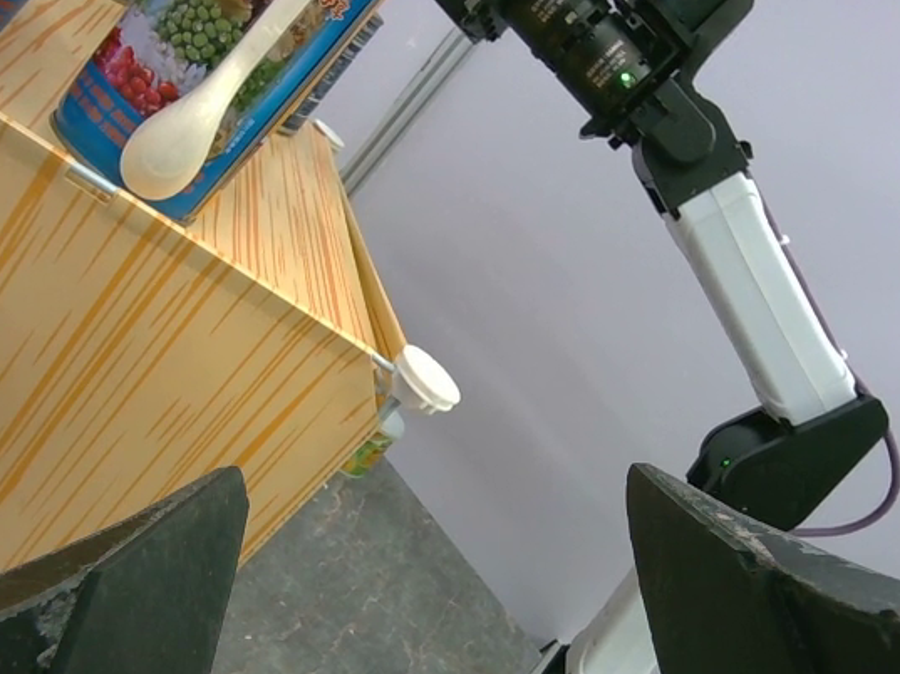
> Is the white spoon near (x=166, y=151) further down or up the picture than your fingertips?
Up
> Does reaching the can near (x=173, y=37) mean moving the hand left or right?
Left
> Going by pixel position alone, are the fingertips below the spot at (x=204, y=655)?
No
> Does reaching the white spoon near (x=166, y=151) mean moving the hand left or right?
Left
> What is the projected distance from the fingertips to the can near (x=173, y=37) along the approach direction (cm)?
16.0 cm
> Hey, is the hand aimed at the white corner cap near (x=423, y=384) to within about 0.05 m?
No
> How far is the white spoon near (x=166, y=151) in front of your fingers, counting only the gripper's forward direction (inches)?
5.2 in
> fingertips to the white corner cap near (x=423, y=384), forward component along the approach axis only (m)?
0.106 m
